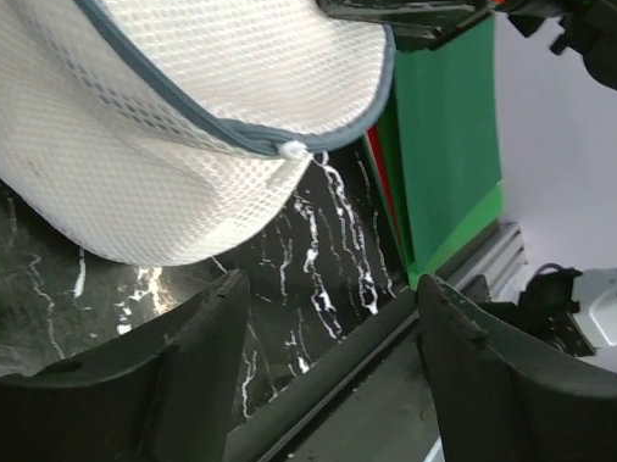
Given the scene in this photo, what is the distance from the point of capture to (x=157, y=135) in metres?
0.17

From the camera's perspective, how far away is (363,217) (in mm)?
447

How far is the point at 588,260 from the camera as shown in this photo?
2.424 ft

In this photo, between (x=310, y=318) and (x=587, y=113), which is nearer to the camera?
(x=310, y=318)

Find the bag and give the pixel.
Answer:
[156, 70]

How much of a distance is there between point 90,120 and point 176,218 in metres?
0.05

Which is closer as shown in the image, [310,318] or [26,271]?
[26,271]

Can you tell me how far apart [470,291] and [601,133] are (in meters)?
0.33

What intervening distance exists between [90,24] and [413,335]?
41.9cm

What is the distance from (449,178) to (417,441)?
0.28 meters

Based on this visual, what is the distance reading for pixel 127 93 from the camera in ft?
0.49

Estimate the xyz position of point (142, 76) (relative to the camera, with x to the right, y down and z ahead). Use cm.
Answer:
(-5.0, -4.7, 14.5)

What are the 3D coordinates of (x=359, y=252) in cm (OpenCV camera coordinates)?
(4.7, 2.0, 43.3)

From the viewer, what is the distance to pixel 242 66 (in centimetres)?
17.1

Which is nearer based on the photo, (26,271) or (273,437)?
(26,271)

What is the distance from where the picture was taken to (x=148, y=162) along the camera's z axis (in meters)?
0.19

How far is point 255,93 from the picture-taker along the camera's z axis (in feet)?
0.56

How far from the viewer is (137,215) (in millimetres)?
204
